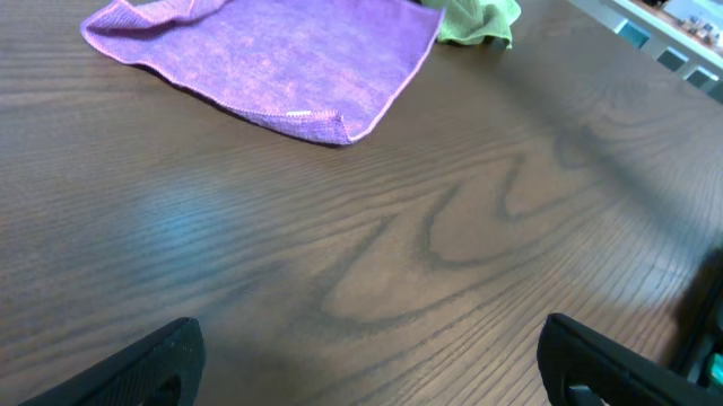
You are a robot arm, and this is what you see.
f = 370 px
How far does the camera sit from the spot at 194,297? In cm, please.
20.3 cm
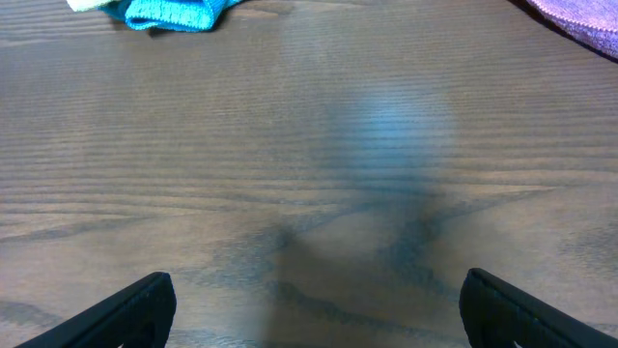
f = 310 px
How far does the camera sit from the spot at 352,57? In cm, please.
24.6 cm
